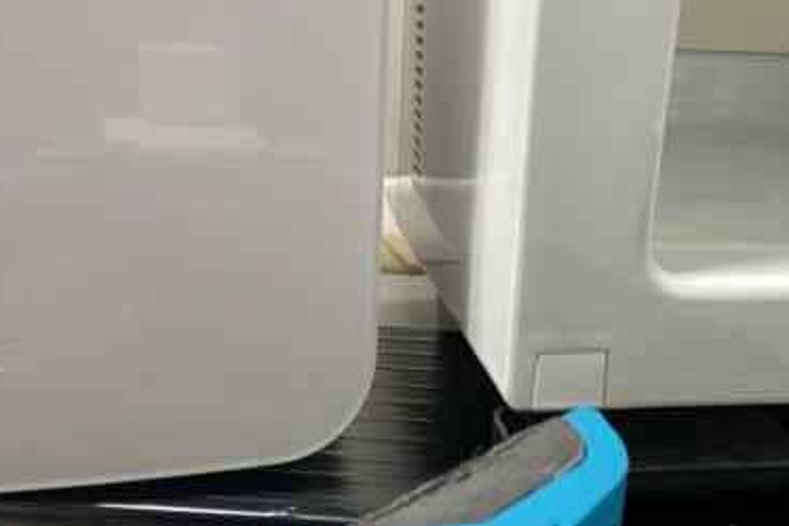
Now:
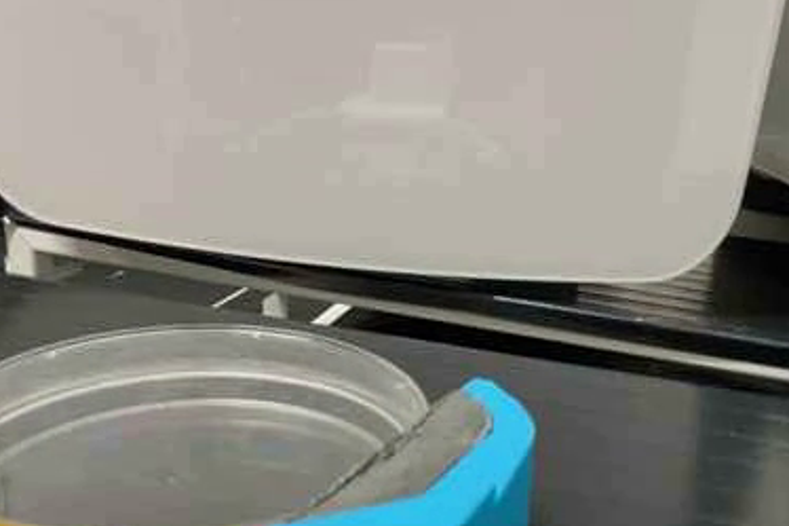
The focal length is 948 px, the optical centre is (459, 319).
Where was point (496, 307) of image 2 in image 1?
[102, 520]
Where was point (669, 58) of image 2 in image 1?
[252, 224]
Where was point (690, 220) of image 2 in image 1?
[315, 399]
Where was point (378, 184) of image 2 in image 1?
out of view
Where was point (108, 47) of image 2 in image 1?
out of view
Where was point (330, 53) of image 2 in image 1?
out of view
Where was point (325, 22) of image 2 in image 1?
out of view
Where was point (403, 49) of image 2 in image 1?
out of view
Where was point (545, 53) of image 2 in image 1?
[98, 229]
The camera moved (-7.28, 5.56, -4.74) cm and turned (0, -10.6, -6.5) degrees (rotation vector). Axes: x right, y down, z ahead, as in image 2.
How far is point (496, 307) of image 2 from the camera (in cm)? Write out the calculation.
Match in image 1: (102, 520)
Lens distortion: small
Without the rotation = (102, 520) rotated by (0, 10.6, 6.5) degrees = (272, 480)
Shift in x = 272 − 496 = -224 px
Pixels from centre = 272 − 459 = -187 px
Depth = (focal length × move right − pixels from centre × move ahead) ÷ shift = (948 × (-7.28) − (-187) × (-4.74)) ÷ (-224) = (-6901.44 − 886.38) ÷ (-224) = -7787.82 ÷ (-224) = 34.8 cm
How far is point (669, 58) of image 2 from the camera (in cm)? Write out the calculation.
Match in image 1: (252, 224)
Lens distortion: small
Without the rotation = (252, 224) rotated by (0, 10.6, 6.5) degrees = (442, 214)
Shift in x = 442 − 669 = -227 px
Pixels from centre = 442 − 459 = -17 px
Depth = (focal length × move right − pixels from centre × move ahead) ÷ shift = (948 × (-7.28) − (-17) × (-4.74)) ÷ (-227) = (-6901.44 − 80.58) ÷ (-227) = -6982.02 ÷ (-227) = 30.8 cm
